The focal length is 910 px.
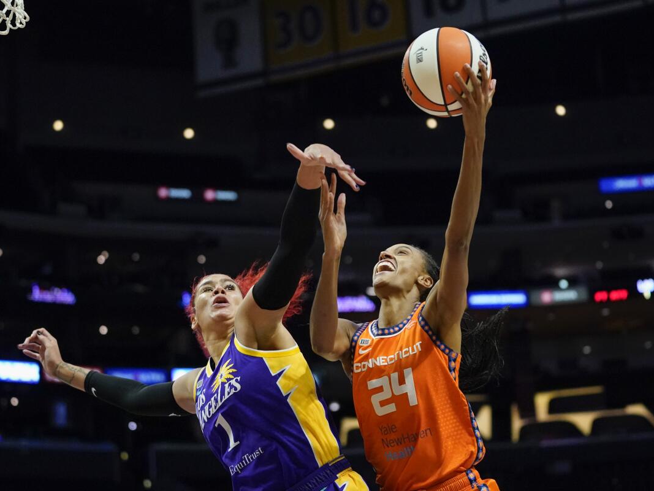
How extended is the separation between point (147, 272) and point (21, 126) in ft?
16.7

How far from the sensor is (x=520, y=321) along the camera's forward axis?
25463 millimetres

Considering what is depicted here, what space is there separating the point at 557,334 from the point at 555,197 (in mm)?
4633

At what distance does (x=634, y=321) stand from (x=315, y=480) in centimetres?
2545

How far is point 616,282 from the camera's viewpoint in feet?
82.4

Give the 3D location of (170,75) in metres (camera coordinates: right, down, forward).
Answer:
(-4.50, -4.88, 26.30)

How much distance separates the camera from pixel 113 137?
25.3 meters

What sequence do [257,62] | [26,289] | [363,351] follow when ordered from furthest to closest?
[26,289] → [257,62] → [363,351]

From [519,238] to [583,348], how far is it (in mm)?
5169

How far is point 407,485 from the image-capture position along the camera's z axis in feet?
13.7

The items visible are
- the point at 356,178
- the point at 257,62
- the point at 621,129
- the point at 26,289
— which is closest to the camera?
the point at 356,178

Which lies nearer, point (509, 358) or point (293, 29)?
point (293, 29)

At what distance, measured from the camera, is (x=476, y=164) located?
12.9 feet

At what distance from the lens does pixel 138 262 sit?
85.6 feet

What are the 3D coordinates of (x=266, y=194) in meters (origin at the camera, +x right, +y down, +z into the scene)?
(-1.71, -1.44, 26.02)

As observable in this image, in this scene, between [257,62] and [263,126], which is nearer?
[257,62]

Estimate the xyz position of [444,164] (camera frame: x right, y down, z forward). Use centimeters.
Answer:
(342, -238, 2672)

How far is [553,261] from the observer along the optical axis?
27.5 metres

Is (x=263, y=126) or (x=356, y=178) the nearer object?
(x=356, y=178)

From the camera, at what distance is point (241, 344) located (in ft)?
13.1

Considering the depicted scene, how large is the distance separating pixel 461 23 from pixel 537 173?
598 inches

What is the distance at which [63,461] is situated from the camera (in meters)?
17.9

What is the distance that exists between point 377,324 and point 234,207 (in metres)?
21.5
